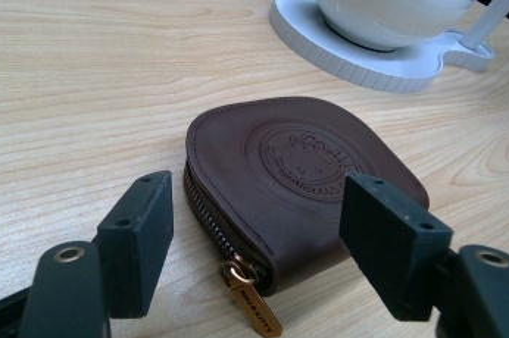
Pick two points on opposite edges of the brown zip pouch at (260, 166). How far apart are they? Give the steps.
True span ≈ 8.5 cm
Edge pixels: (212, 110), (342, 260)
Apparent span = √((342 - 212)² + (260 - 110)²) = 198 px
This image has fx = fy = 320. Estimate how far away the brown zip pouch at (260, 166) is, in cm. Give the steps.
Depth = focal length · true span / apparent span = 320 · 8.5 / 198 = 13.7 cm
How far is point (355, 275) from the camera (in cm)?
14.7
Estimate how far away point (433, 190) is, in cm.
19.7
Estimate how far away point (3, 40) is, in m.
0.189
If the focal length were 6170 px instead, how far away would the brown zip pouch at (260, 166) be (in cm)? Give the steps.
Depth = focal length · true span / apparent span = 6170 · 8.5 / 198 = 264.9 cm
